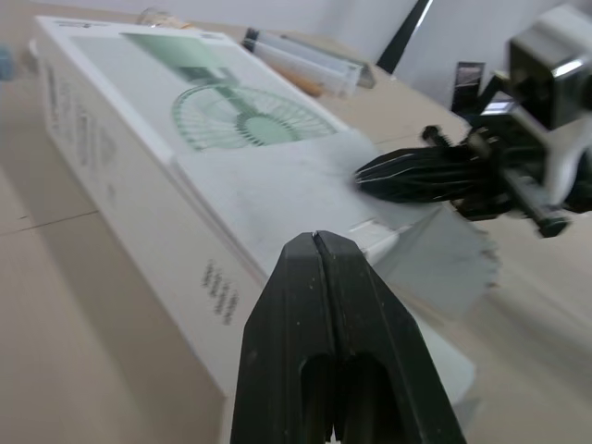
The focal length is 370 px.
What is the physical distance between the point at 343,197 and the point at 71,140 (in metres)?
0.184

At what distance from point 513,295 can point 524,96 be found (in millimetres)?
206

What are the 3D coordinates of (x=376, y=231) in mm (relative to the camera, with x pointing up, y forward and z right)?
(-6, 186, 41)

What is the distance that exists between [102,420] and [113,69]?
0.184 meters

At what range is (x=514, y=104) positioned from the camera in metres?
0.205

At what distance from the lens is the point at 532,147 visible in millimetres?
197

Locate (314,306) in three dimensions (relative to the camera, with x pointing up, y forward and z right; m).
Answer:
(-0.015, 0.064, 0.003)

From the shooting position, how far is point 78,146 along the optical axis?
233 millimetres

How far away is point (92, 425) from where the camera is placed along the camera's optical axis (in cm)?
15.3

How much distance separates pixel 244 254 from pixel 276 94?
161 millimetres

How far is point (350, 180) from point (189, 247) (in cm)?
9.8

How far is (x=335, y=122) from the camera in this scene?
26.4 centimetres

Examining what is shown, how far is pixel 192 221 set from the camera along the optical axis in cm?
15.9

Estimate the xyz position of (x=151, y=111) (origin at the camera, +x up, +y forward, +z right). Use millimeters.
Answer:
(58, 192, -77)

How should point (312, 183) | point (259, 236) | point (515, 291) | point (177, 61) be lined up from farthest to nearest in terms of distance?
point (515, 291)
point (177, 61)
point (312, 183)
point (259, 236)

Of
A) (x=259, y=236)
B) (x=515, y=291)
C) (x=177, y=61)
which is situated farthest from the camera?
(x=515, y=291)

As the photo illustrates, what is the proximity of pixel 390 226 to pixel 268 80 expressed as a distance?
157mm

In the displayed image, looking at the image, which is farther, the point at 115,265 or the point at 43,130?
the point at 43,130

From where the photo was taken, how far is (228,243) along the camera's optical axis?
0.145 meters

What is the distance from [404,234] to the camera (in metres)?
0.204

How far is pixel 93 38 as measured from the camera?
227 mm

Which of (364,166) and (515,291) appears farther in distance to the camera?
(515,291)

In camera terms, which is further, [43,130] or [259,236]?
[43,130]
